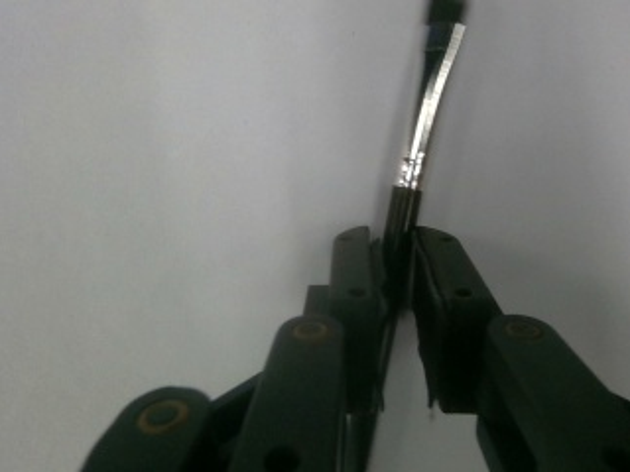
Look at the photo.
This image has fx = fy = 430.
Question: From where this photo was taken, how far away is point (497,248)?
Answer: 0.121 m

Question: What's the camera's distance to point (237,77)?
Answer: 0.120 m

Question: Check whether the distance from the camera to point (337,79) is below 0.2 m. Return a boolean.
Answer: true

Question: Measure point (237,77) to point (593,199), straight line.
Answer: 0.108 m

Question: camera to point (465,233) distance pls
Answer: 0.121 m

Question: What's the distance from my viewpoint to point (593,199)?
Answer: 0.119 m

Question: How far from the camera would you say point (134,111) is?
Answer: 0.121 m

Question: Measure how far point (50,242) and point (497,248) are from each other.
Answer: 0.126 m

